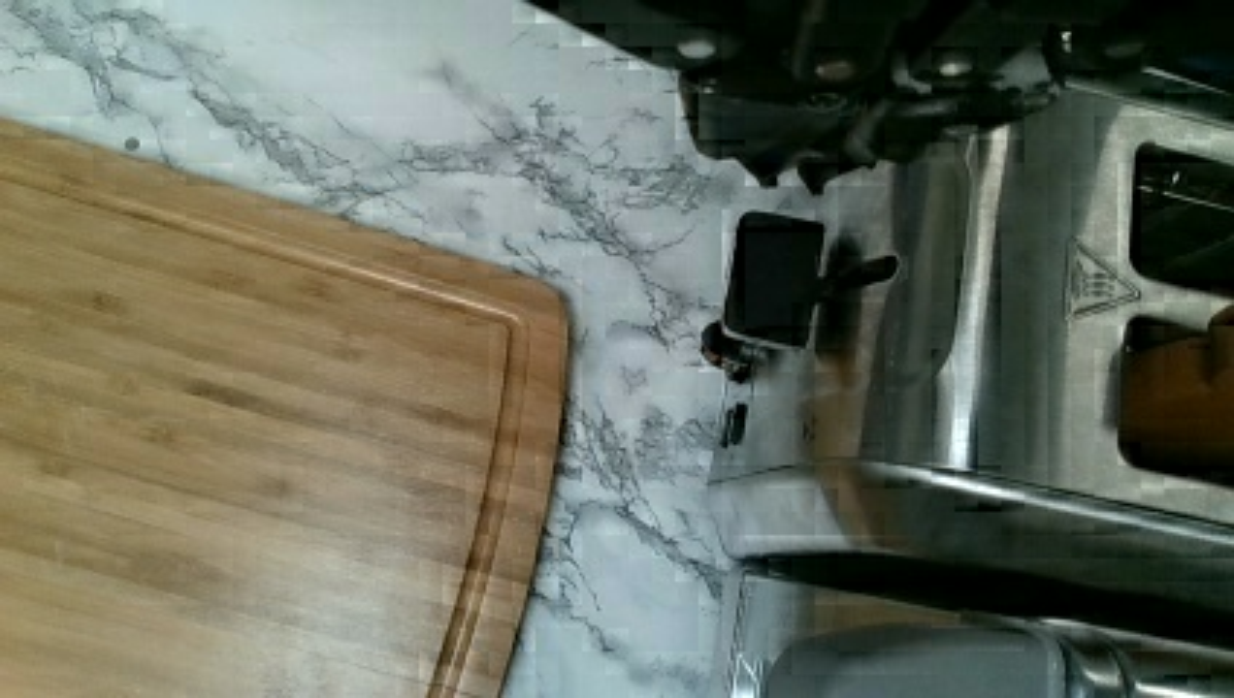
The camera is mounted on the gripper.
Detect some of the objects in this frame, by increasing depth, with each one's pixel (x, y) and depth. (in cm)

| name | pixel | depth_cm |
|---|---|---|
| gray metal appliance | [964, 405] | 22.8 |
| wooden cutting board | [251, 446] | 35.8 |

